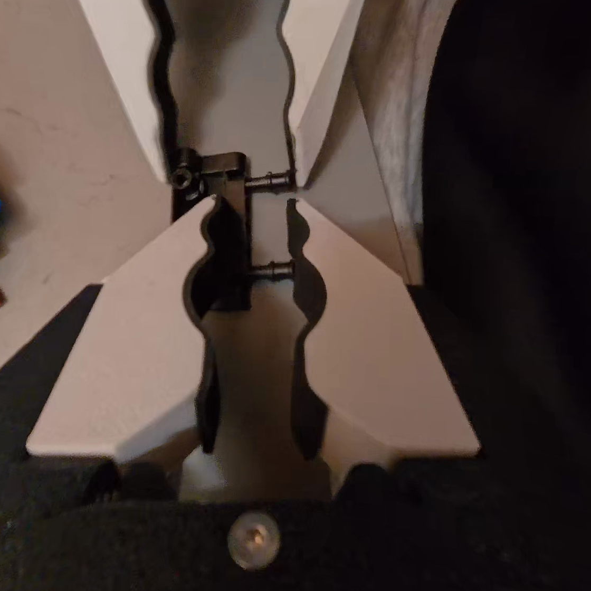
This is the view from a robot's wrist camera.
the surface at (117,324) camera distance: 83 millimeters.
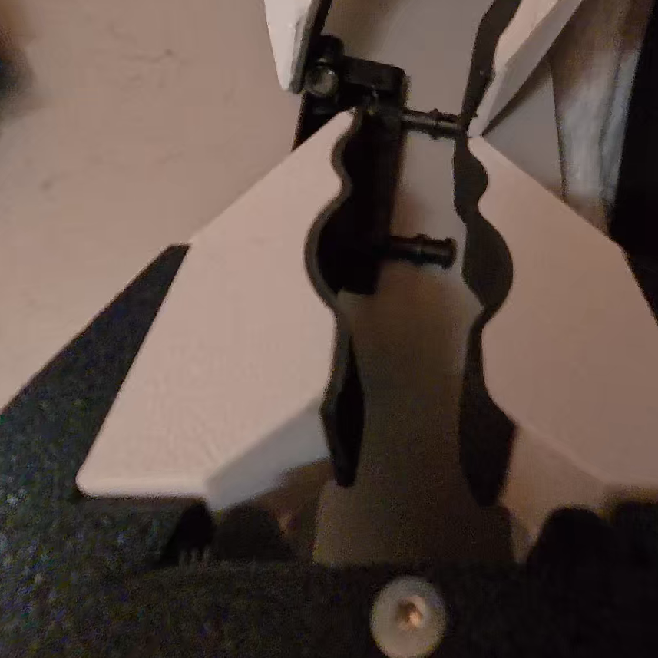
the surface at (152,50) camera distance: 154 millimeters.
